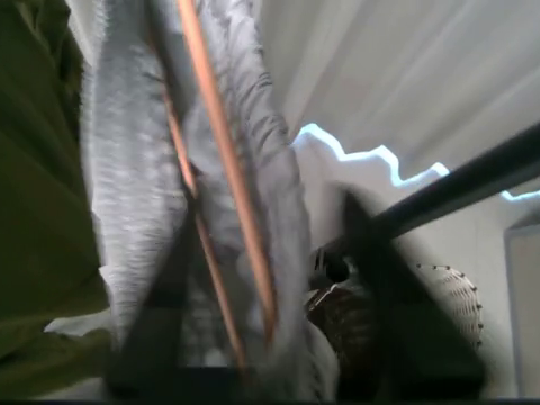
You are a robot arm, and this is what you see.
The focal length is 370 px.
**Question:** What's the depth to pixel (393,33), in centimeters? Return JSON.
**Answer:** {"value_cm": 82.2}

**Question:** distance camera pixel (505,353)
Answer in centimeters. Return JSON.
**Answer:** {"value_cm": 120.9}

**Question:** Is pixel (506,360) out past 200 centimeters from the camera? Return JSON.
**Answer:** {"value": false}

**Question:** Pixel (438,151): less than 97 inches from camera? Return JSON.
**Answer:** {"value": true}

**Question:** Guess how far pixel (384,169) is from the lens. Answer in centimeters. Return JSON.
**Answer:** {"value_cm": 134.4}

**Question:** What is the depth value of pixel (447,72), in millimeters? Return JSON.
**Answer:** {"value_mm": 899}

